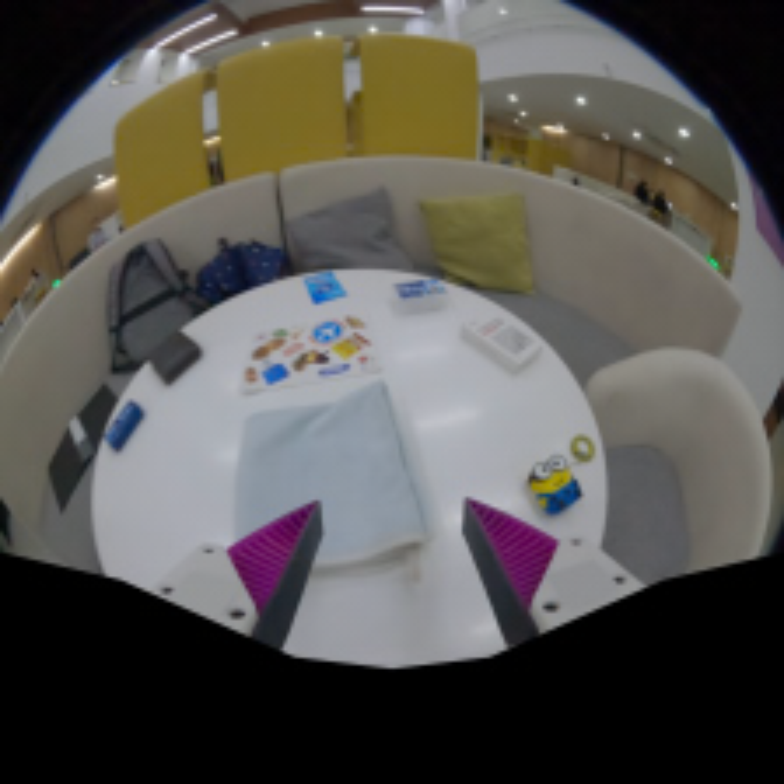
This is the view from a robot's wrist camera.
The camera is 31.4 cm above the table.
